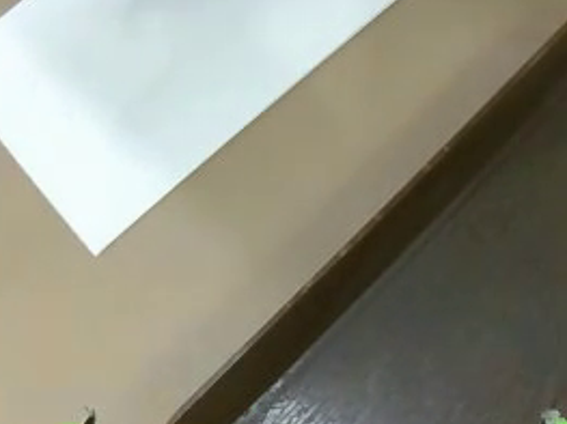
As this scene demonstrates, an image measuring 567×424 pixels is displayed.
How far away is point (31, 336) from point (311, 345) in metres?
0.168

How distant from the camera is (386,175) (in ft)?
1.490

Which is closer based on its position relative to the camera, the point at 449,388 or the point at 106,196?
the point at 449,388

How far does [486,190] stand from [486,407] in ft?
0.410

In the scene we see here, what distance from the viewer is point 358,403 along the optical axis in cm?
39.8

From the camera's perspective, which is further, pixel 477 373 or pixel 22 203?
pixel 22 203

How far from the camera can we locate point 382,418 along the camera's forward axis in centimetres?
39.3

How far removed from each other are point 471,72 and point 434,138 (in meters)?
0.054

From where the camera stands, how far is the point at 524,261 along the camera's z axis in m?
0.415

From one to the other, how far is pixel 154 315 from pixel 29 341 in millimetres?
80

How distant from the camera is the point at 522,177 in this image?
1.428 ft

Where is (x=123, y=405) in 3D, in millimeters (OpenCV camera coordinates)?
(-90, 108, 421)

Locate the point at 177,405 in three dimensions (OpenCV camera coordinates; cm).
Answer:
(-5.8, 10.6, 41.7)

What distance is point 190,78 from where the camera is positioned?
1.640ft

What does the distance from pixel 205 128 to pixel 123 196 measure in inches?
2.63

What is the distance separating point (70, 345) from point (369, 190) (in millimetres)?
197

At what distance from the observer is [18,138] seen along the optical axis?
0.501 m

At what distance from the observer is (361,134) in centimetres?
46.6

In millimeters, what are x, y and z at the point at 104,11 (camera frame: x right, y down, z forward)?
(-128, -142, 534)

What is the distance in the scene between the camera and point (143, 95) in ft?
1.640

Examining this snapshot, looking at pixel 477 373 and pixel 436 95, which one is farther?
pixel 436 95
